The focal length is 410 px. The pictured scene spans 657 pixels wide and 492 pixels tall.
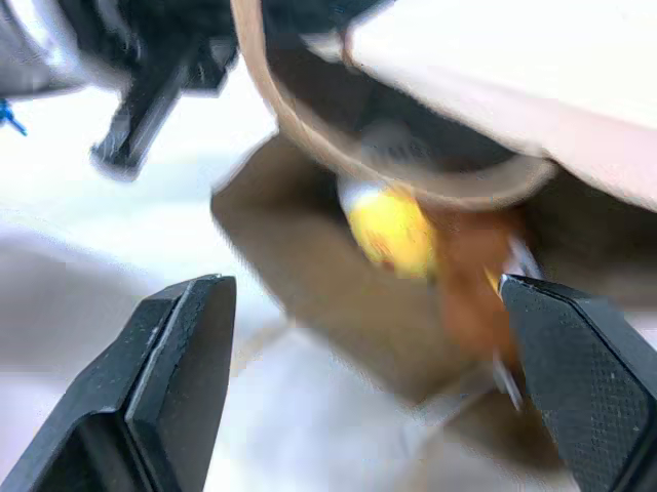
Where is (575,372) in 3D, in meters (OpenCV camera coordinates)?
(0.046, 0.023, 0.073)

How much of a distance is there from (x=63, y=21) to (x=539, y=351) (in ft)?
0.55

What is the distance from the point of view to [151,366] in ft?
0.20

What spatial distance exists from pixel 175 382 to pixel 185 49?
0.11 m

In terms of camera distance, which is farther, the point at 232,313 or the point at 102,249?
the point at 102,249

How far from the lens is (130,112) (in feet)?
0.38

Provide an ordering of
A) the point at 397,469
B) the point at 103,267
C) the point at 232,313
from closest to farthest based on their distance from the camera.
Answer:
1. the point at 232,313
2. the point at 397,469
3. the point at 103,267

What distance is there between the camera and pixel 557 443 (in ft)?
0.25

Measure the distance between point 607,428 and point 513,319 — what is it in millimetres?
34

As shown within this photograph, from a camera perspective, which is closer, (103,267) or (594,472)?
(594,472)

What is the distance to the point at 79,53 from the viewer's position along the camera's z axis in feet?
0.43

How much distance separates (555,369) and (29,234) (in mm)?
341

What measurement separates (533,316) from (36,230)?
0.33 metres

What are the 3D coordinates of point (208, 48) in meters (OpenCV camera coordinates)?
(-0.038, -0.065, 0.133)

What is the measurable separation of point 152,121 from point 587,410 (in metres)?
0.13

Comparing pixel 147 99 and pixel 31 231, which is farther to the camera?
pixel 31 231

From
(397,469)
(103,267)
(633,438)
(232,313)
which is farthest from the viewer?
(103,267)

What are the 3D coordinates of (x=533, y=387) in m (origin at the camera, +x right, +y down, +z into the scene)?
(0.045, 0.031, 0.087)

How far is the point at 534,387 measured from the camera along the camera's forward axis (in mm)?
86

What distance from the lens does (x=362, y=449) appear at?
0.576 feet

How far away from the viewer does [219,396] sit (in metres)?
0.08

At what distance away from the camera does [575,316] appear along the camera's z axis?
0.235 feet

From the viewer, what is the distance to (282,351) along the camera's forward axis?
0.687ft
